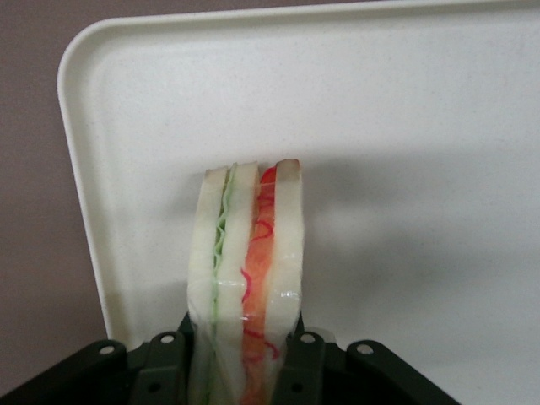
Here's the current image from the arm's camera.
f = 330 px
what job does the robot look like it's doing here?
Picking or placing a sandwich
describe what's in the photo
A black gripper is holding a wrapped, layered white-bread sandwich over a white tray on a brownish surface.
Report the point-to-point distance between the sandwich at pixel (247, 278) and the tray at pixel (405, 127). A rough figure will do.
About 120 millimeters.
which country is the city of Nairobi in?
Nairobi is in Kenya.
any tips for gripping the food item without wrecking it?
Squeeze gently, it's soft and crushes easily
